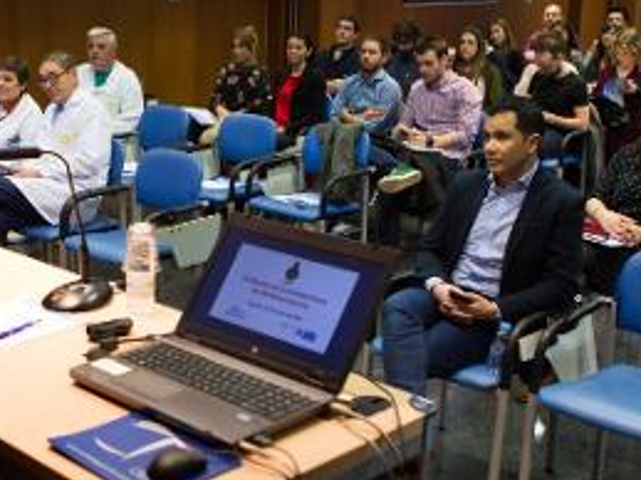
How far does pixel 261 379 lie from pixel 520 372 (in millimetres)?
1560

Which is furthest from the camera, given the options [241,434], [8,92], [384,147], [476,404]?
[384,147]

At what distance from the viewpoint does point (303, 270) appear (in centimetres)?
181

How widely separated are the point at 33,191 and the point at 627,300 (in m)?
2.51

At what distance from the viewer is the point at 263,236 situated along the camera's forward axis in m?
1.91

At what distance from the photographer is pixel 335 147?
5.55 m

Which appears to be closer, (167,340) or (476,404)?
(167,340)

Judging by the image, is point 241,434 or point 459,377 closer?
point 241,434

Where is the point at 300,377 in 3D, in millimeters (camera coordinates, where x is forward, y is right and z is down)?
(1751, -33, 222)

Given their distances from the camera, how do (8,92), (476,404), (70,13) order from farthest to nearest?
(70,13), (8,92), (476,404)

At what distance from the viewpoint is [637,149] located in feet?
14.5

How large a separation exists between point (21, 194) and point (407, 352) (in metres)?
2.12

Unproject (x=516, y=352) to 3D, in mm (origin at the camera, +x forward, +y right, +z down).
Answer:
(3105, 532, 314)

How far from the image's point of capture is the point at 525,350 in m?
3.14

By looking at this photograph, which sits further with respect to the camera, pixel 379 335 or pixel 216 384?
pixel 379 335

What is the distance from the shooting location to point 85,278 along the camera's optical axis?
2.38 m

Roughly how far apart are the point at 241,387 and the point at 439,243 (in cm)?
198

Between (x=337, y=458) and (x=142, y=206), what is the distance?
12.1 ft

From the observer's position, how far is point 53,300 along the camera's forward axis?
2.16 meters

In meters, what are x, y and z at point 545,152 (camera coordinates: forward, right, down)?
(6.43, 1.25, -0.49)

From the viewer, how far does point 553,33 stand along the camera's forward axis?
7079 mm

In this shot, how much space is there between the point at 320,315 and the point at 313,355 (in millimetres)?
66

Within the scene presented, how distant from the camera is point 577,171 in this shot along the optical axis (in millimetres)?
6745
